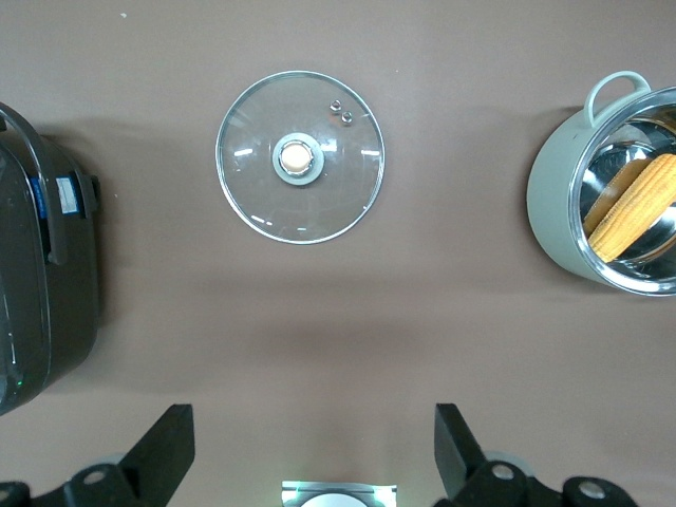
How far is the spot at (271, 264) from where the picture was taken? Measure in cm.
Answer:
61.3 centimetres from the camera.
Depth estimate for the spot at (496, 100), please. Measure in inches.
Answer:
Approximately 22.3 inches.
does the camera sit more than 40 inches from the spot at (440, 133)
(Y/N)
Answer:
N
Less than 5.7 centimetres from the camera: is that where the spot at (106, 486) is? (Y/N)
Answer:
N
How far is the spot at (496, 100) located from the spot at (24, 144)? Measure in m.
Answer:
Somewhere around 0.594 metres.
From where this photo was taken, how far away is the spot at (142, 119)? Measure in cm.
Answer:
57.4 centimetres.
